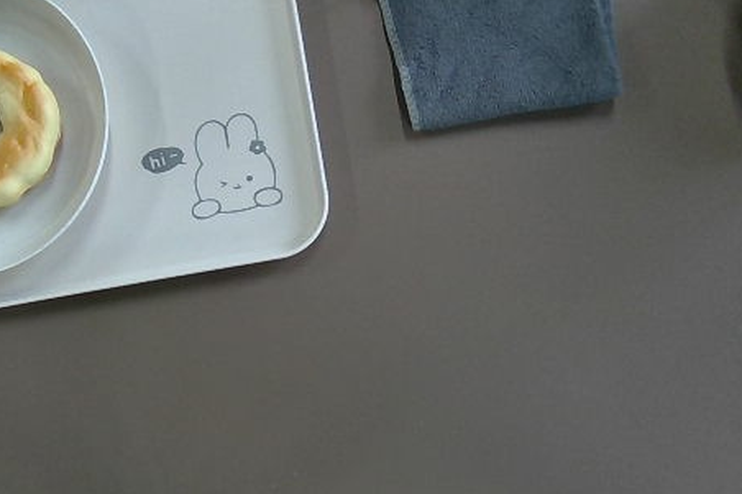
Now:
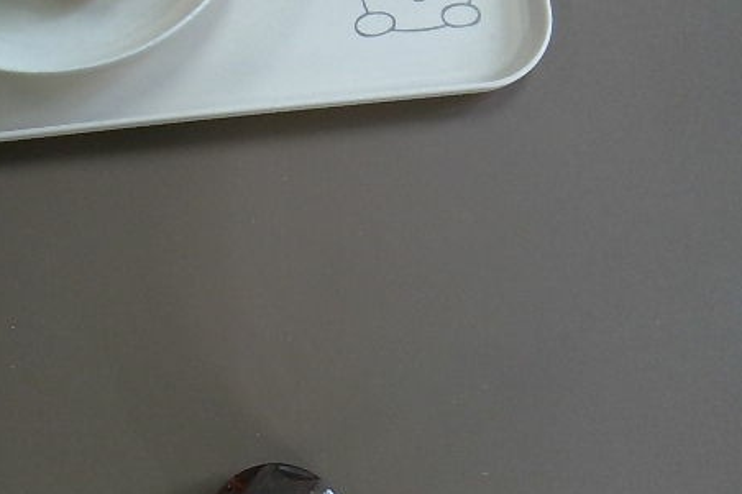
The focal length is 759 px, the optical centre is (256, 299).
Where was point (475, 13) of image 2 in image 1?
[278, 195]
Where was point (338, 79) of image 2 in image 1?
[181, 253]
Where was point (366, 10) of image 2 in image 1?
[200, 198]
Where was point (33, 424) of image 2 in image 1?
out of view
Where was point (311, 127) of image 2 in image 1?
[165, 289]
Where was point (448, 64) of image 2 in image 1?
[260, 236]
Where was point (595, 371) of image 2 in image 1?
[374, 462]
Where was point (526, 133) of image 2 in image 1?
[319, 284]
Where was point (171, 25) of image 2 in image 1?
[55, 232]
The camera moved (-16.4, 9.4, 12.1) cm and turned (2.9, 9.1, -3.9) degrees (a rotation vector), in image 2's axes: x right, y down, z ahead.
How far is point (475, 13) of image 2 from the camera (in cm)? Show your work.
Match in image 1: (278, 195)
Lens distortion: small
Corrected for the turn = (278, 195) rotated by (-2.9, -9.1, 3.9) degrees = (163, 231)
Parallax in x = 163 - 475 = -312 px
Pixels from centre = 163 - 256 = -93 px
Depth = (focal length * move right - pixels from centre * move ahead) / parallax = (759 * (-16.4) - (-93) * 12.1) / (-312) = (-12447.6 - (-1125.3)) / (-312) = -11322.3 / (-312) = 36.3 cm
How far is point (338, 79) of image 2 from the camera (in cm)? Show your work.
Match in image 1: (181, 253)
Lens distortion: small
Corrected for the turn = (181, 253) rotated by (-2.9, -9.1, 3.9) degrees = (59, 281)
Parallax in x = 59 - 338 = -279 px
Pixels from centre = 59 - 256 = -197 px
Depth = (focal length * move right - pixels from centre * move ahead) / parallax = (759 * (-16.4) - (-197) * 12.1) / (-279) = (-12447.6 - (-2383.7)) / (-279) = -10063.9 / (-279) = 36.1 cm
